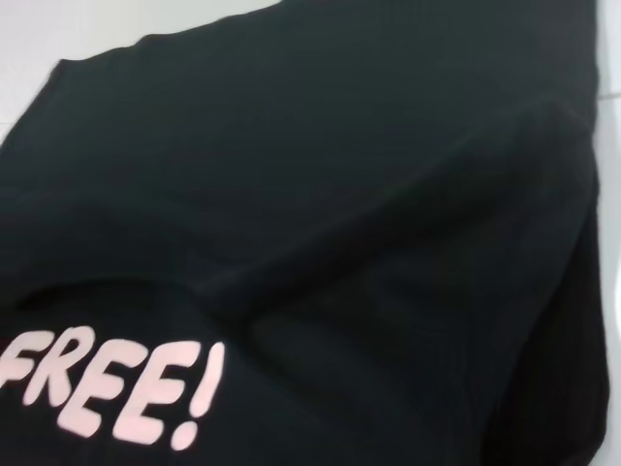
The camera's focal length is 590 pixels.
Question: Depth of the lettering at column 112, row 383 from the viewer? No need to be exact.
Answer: Roughly 31 centimeters.

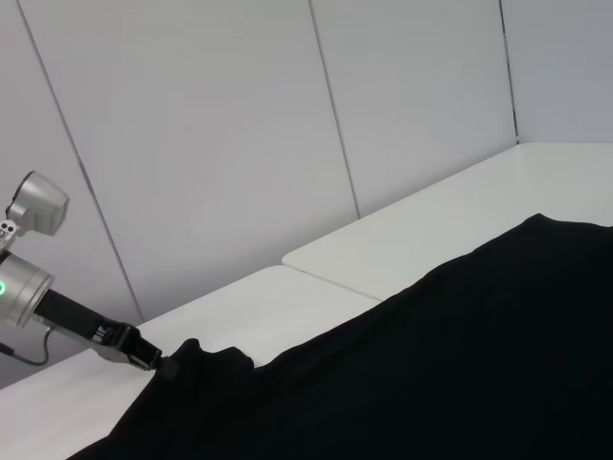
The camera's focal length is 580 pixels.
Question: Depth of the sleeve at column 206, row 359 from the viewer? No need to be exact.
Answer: Roughly 63 centimeters.

